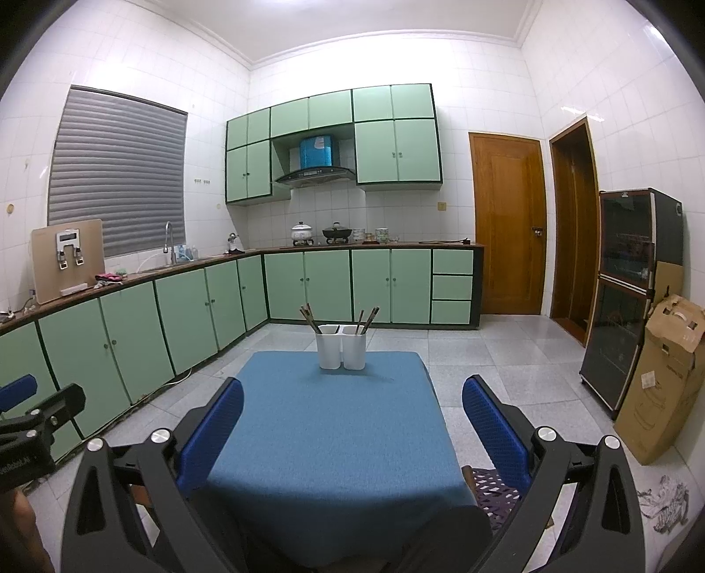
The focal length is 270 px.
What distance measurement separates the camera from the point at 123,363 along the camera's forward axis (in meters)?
1.127

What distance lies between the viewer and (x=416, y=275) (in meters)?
2.357

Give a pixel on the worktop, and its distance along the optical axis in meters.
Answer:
(326, 423), 0.571 meters

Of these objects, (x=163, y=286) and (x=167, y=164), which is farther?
(x=167, y=164)

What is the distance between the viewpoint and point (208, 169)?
239.0cm

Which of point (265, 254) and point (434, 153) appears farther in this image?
point (265, 254)

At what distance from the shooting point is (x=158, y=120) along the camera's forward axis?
5.152ft

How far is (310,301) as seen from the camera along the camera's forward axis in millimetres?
2676

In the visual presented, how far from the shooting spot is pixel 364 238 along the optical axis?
256.1 cm

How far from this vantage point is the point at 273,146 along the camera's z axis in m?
2.511

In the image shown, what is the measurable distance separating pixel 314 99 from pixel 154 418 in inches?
119.61

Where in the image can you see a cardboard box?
(665,383)

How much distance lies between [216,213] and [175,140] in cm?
98.5

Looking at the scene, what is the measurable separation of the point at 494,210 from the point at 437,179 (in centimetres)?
83.4

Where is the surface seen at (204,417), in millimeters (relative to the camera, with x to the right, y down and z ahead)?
(-53, 42, 79)

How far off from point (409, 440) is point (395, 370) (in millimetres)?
303

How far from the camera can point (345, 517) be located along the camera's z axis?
1.180ft

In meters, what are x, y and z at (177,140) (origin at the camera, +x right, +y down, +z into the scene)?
(-1.694, -1.546, 1.869)
